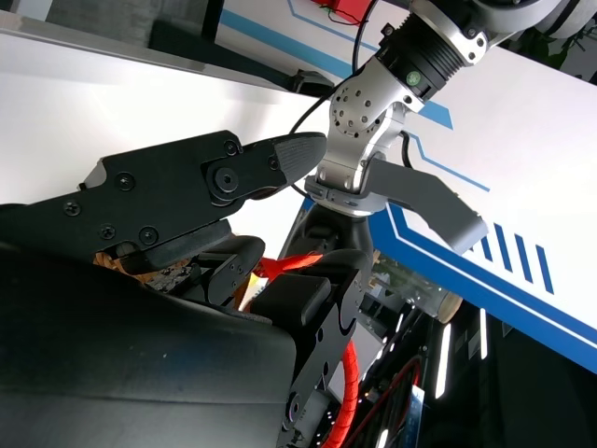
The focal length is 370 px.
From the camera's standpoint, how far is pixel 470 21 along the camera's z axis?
0.280m

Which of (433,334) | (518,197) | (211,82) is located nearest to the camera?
(211,82)

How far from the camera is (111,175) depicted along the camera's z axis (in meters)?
0.071

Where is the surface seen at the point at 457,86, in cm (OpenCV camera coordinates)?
(44.4, -39.9, 103.8)

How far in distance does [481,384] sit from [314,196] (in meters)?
4.000

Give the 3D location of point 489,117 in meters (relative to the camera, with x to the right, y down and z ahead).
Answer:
(0.528, -0.307, 1.024)

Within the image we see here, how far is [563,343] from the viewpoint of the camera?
3.582ft

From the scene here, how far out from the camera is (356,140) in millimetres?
321

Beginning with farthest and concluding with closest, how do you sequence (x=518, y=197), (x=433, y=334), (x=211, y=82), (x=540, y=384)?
(x=433, y=334) → (x=540, y=384) → (x=518, y=197) → (x=211, y=82)

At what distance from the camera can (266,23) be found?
3.750 feet

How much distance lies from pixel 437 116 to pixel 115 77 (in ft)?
3.438

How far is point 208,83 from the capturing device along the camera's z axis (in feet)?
0.930

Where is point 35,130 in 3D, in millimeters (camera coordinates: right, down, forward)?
(-135, -49, 185)

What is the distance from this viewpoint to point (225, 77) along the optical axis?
30.3 centimetres

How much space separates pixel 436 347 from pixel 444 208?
15.924 ft

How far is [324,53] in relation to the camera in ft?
3.699

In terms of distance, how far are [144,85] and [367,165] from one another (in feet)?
0.609

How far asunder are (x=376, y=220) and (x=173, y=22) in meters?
0.970

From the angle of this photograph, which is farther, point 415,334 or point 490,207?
point 415,334

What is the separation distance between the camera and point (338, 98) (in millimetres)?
331

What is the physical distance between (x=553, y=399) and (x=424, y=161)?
266.0 centimetres

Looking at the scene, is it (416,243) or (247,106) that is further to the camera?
(416,243)

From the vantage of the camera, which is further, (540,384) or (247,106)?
(540,384)
